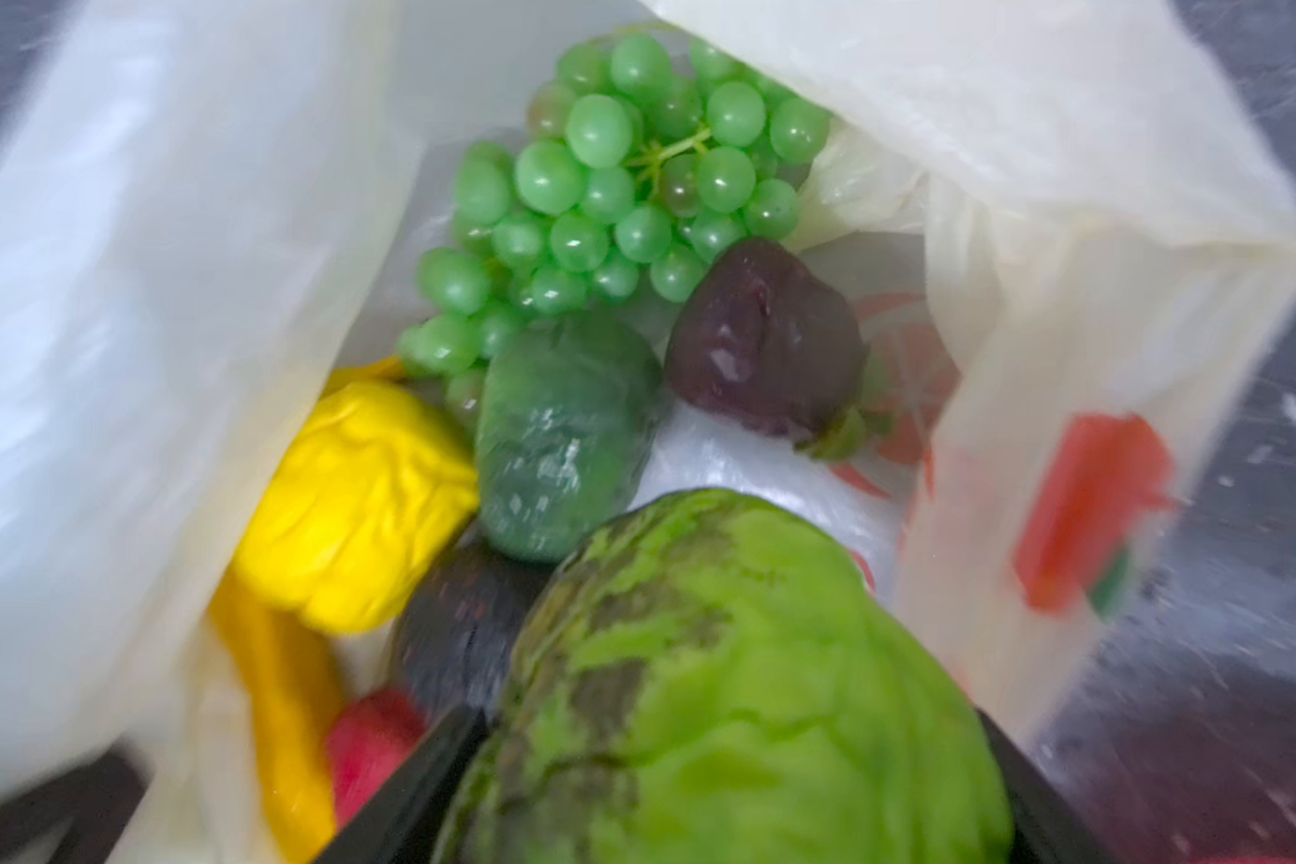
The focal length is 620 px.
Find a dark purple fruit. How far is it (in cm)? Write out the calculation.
Location: (765, 335)
Endpoints: (690, 296), (851, 401)
Apparent span = √((851 - 690)² + (401 - 296)²) = 192 px
True span ≈ 5.3 cm
Depth = focal length × true span / apparent span = 620 × 5.3 / 192 = 17.1 cm
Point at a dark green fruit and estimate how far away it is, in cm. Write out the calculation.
Location: (564, 432)
Endpoints: (479, 401), (645, 466)
Apparent span = √((645 - 479)² + (466 - 401)²) = 178 px
True span ≈ 5.1 cm
Depth = focal length × true span / apparent span = 620 × 5.1 / 178 = 17.8 cm
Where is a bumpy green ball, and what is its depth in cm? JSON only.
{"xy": [738, 691], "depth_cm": 6.1}
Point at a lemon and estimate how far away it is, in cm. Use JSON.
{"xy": [354, 499], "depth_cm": 17.9}
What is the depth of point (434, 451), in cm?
19.3
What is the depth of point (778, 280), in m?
0.170
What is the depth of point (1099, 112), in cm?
9.8
